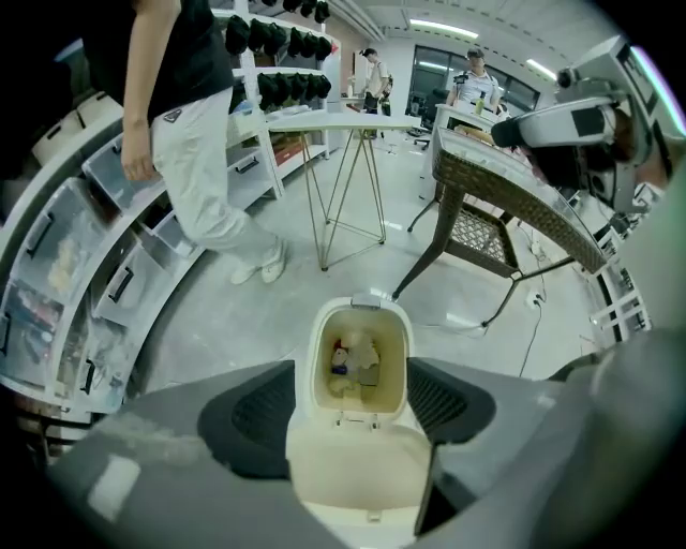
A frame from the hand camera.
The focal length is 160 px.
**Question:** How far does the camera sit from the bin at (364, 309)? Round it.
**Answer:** 0.36m

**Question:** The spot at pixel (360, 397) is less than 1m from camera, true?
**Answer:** yes

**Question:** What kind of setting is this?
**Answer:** An indoor workshop or lab

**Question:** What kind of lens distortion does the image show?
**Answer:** Strong fisheye distortion

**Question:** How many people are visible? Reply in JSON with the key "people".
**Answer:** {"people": 3}

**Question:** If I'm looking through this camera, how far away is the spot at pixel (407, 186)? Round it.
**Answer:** 1.41m

